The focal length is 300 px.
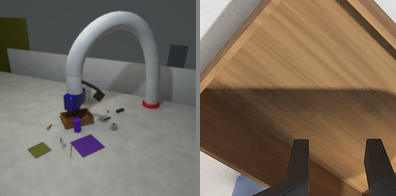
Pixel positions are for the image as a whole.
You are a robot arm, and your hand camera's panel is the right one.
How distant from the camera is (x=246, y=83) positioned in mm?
148

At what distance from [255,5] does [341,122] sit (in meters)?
0.073

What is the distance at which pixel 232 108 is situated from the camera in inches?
6.19

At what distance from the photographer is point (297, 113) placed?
0.514 feet

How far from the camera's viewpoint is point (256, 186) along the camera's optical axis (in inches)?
7.19

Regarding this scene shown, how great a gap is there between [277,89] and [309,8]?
0.143ft

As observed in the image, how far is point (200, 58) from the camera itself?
146mm

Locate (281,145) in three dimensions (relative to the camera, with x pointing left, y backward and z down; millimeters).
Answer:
(9, -165, 26)

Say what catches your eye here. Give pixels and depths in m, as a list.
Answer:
- tray (334, 103): 0.151 m

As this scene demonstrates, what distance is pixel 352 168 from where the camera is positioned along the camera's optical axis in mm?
178

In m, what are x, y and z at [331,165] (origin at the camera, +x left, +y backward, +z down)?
(-0.020, -0.177, 0.041)

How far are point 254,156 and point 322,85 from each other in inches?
1.86

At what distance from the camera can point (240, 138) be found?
14.8 cm

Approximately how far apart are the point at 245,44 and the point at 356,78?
5.4cm

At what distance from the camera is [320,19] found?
12.7 centimetres
